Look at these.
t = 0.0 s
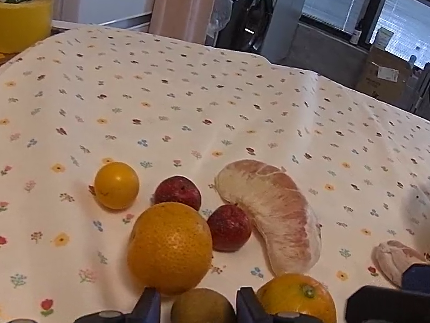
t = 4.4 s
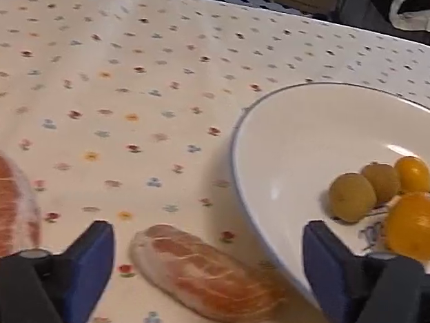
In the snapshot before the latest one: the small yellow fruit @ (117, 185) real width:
2.5 centimetres
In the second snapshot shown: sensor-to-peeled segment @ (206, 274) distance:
21.1 centimetres
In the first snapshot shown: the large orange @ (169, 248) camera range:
16.5 centimetres
